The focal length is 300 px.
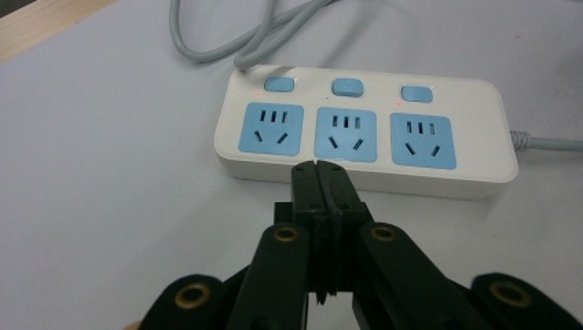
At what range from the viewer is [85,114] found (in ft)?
0.71

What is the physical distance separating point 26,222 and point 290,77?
0.610ft

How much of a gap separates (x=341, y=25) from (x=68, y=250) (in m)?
0.26

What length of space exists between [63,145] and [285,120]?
15.7 cm

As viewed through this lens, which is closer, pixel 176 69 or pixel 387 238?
pixel 387 238

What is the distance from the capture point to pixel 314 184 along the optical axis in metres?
0.10

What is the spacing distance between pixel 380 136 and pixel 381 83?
0.04 m

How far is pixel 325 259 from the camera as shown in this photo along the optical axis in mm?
81

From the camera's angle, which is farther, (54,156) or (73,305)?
(54,156)

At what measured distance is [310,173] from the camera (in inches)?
4.29

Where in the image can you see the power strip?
(365, 131)

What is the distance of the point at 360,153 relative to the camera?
0.541ft

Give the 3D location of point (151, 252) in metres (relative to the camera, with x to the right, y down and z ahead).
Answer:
(-0.081, 0.051, 0.173)

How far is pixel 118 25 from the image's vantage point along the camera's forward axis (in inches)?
10.09

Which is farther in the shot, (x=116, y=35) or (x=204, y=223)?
(x=116, y=35)

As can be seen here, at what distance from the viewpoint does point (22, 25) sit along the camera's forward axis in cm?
28.3

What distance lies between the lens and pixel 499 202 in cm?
18.1

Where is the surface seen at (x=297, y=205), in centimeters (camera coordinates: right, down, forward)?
(0.2, 1.1, 8.4)
